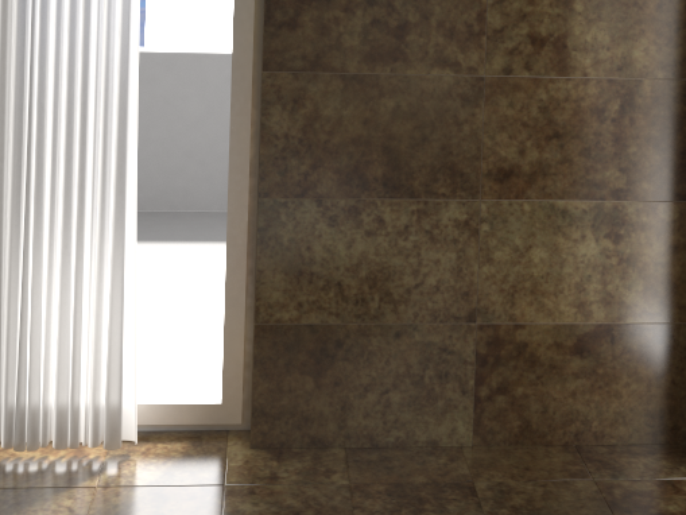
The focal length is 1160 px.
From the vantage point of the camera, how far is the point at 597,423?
3644 millimetres

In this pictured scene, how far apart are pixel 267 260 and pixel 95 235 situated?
0.48 metres

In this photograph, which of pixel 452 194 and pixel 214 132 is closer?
pixel 452 194

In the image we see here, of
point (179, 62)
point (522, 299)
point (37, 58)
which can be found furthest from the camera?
point (179, 62)

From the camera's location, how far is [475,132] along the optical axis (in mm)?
3367

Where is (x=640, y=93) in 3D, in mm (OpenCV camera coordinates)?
(863, -457, 3365)

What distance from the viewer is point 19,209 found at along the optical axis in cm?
330

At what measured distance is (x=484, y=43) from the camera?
3.29 meters

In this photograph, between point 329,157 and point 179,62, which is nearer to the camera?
point 329,157

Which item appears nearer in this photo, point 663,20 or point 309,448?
point 663,20

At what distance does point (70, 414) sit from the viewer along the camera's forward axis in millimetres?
3480

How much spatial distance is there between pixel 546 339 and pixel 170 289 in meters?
1.88

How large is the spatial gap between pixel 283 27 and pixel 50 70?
652 millimetres

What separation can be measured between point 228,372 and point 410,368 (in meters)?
0.53

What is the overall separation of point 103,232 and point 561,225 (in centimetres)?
130

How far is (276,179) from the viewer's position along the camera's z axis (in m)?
3.37

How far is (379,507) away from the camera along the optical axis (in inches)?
130

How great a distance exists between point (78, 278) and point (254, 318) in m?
0.50

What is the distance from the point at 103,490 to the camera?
3.36 m

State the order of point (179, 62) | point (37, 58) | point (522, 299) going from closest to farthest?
point (37, 58)
point (522, 299)
point (179, 62)

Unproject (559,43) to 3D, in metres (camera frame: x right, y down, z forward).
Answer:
(0.62, -0.59, 3.31)

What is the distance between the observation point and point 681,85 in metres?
3.37

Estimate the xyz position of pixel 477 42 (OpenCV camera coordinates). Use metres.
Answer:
(0.38, -0.59, 3.29)
